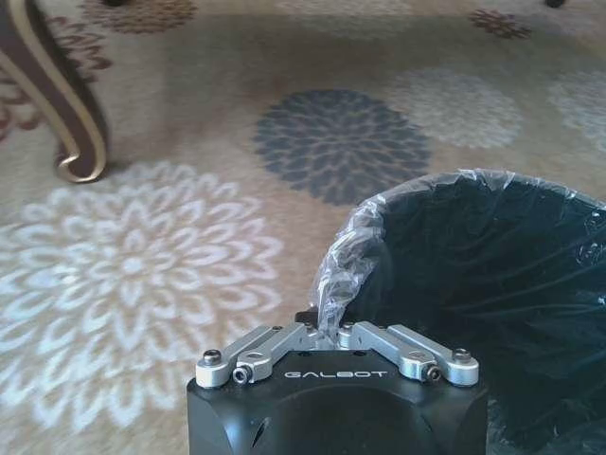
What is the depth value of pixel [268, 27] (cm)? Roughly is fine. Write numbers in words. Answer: One hundred six centimetres.
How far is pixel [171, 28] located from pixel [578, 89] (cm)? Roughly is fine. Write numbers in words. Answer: One hundred thirteen centimetres.
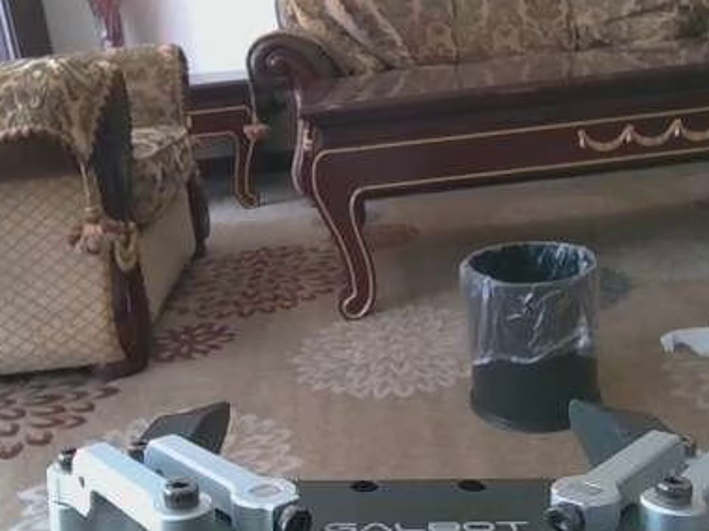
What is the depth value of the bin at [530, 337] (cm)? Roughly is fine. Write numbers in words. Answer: One hundred seventeen centimetres.
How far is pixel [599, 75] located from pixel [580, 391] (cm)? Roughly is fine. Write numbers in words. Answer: Seventy-four centimetres.
